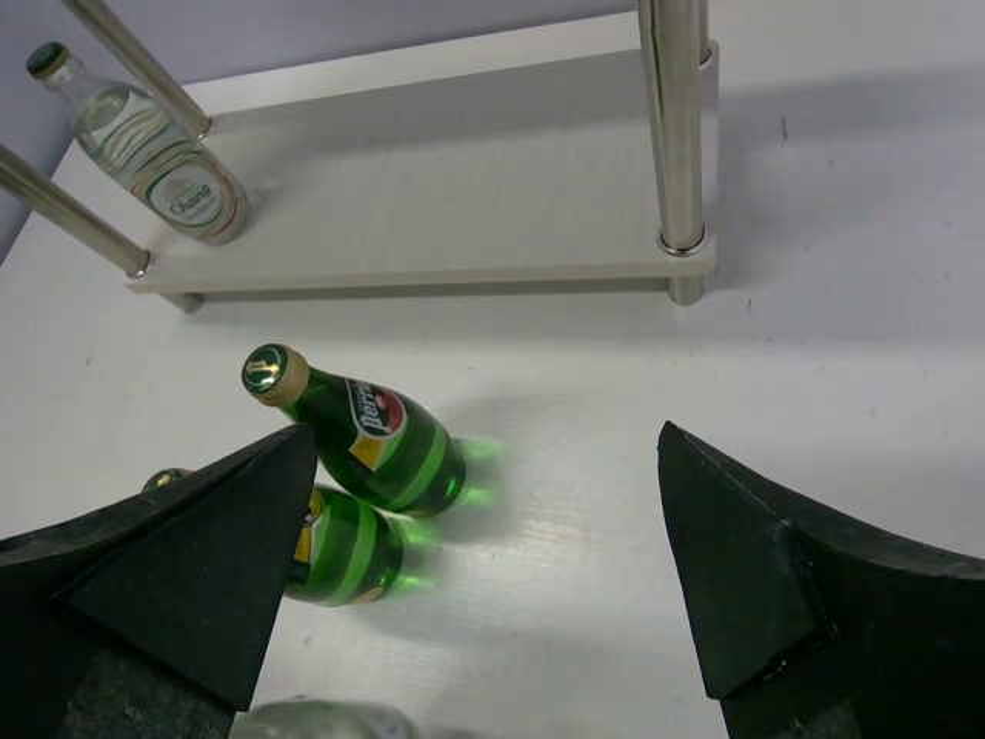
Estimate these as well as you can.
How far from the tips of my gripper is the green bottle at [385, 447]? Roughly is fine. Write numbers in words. One hundred ninety-four millimetres.
